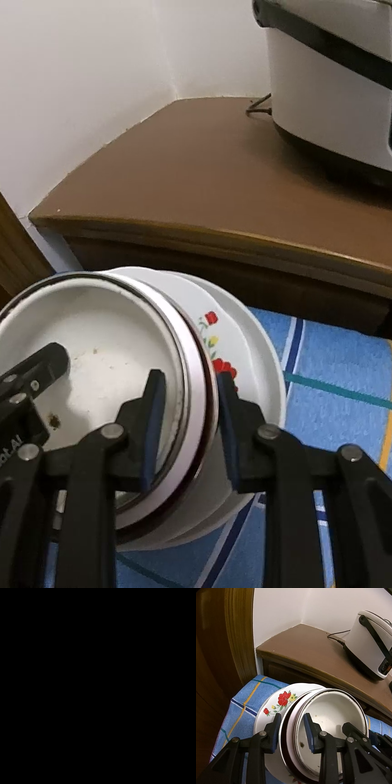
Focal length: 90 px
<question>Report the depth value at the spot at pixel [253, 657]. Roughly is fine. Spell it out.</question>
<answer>twenty-one centimetres</answer>
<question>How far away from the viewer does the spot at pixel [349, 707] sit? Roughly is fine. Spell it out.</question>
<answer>twelve centimetres</answer>
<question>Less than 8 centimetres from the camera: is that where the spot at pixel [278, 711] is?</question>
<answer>no</answer>
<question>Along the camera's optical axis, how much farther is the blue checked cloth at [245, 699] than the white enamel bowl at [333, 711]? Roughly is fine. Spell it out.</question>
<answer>five centimetres</answer>
